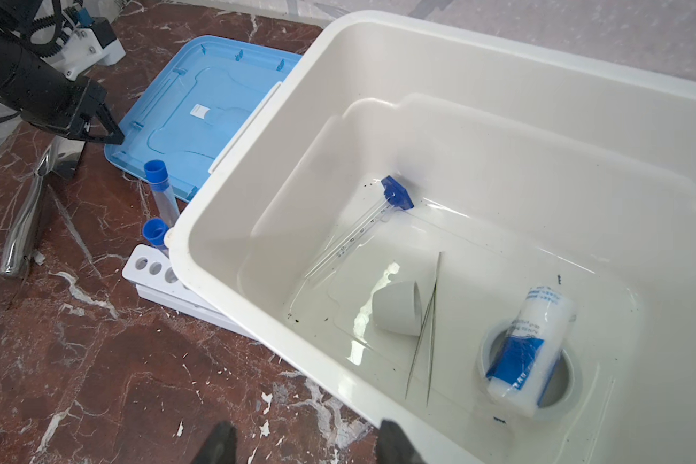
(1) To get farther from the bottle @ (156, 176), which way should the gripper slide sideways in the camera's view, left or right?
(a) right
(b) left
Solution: a
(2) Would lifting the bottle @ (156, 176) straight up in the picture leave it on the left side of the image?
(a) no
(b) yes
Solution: b
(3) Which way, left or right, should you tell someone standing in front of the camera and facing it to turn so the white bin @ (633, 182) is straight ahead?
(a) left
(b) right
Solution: a
